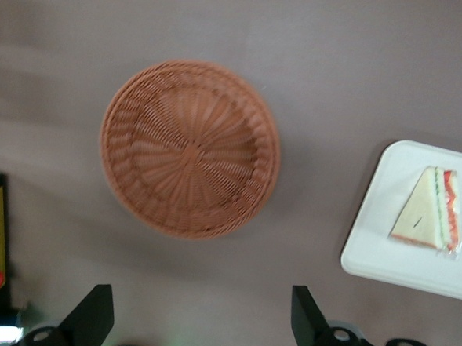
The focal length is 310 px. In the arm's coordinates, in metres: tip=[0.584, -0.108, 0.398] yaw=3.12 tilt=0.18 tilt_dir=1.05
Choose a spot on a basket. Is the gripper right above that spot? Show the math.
Basket: at (190, 153)
Where the gripper would land: (237, 152)
Offset right in the picture ≈ -0.082 m
Offset up in the picture ≈ -0.002 m
Picture right, in the arm's axes = (cos(yaw), sin(yaw)) = (cos(3.12), sin(3.12)) = (-1.000, 0.022)
Picture up, in the arm's axes = (-sin(yaw), cos(yaw)) = (-0.022, -1.000)
Move = offset right × picture right + offset up × picture up = -0.082 × (-1.000, 0.022) + (-0.002) × (-0.022, -1.000) = (0.082, 0.000) m
New position = tip + move = (0.584, -0.108) + (0.082, 0.000) = (0.666, -0.108) m
Distance to move = √(0.082² + 0.000²) = 0.082 m
Lined up (within 0.02 m)? 0.082 ≥ 0.02, so no
